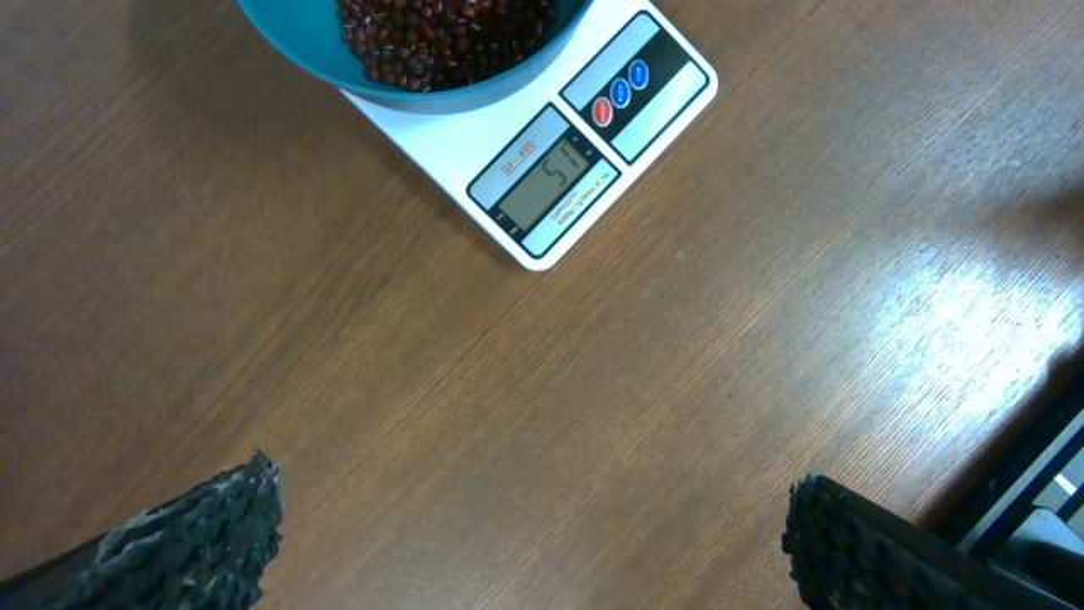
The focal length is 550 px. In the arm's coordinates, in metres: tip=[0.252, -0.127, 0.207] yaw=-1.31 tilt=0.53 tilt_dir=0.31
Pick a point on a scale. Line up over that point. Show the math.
Scale: at (536, 160)
Where the gripper would land: (551, 393)
Error right in the image ~ -0.009 m
Error up in the image ~ 0.128 m
Image right, in the arm's axes = (cos(yaw), sin(yaw)) = (cos(-1.31), sin(-1.31)) = (0.258, -0.966)
Image up, in the arm's axes = (-sin(yaw), cos(yaw)) = (0.966, 0.258)
Move = error right * image right + error up * image up = -0.009 * (0.258, -0.966) + 0.128 * (0.966, 0.258) = (0.121, 0.042) m
New position = tip + move = (0.252, -0.127) + (0.121, 0.042) = (0.373, -0.085) m
Distance to move = sqrt(0.121**2 + 0.042**2) = 0.128 m
Lined up already (within 0.02 m)? 0.128 >= 0.02, so no
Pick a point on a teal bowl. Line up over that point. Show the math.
Teal bowl: at (295, 24)
Where the gripper would land: (551, 393)
Error right in the image ~ -0.118 m
Error up in the image ~ 0.172 m
Image right, in the arm's axes = (cos(yaw), sin(yaw)) = (cos(-1.31), sin(-1.31)) = (0.258, -0.966)
Image up, in the arm's axes = (-sin(yaw), cos(yaw)) = (0.966, 0.258)
Move = error right * image right + error up * image up = -0.118 * (0.258, -0.966) + 0.172 * (0.966, 0.258) = (0.136, 0.158) m
New position = tip + move = (0.252, -0.127) + (0.136, 0.158) = (0.388, 0.031) m
Distance to move = sqrt(0.136**2 + 0.158**2) = 0.208 m
Lined up already (within 0.02 m)? 0.208 >= 0.02, so no
